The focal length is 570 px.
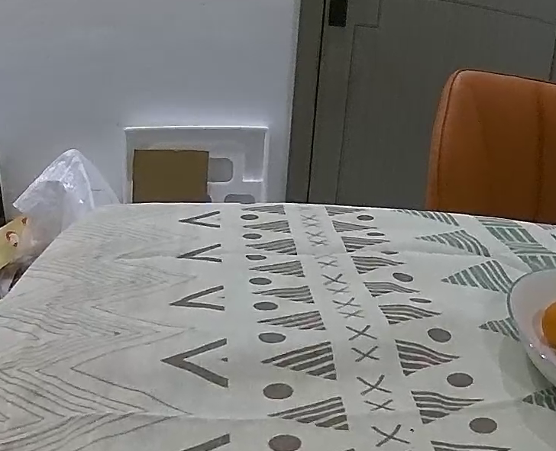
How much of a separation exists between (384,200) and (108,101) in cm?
98.9

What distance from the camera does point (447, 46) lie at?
1.759 metres

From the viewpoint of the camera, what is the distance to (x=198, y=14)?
1.711 metres

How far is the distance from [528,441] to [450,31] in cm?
168.0

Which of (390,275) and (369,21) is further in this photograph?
(369,21)

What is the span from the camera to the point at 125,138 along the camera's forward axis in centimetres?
181.1

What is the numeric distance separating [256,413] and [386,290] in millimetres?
181

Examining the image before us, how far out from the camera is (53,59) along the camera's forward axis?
5.680 ft

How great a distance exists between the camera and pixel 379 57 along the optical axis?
1776 millimetres

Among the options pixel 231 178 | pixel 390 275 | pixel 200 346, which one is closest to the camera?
pixel 200 346

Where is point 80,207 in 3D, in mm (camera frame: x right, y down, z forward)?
(-596, -72, 1659)

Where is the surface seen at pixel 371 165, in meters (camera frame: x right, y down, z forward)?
(0.311, -0.208, 1.903)

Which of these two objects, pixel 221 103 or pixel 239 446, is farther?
pixel 221 103

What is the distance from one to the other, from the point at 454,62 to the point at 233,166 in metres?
0.807

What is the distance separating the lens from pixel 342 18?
1.727 meters

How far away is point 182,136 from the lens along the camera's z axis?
5.996 ft

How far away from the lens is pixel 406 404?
1.140ft

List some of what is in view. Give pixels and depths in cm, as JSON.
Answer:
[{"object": "table", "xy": [140, 365], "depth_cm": 36.4}, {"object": "grey door", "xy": [445, 14], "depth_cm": 172.2}, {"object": "orange chair", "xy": [544, 167], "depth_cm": 92.9}]
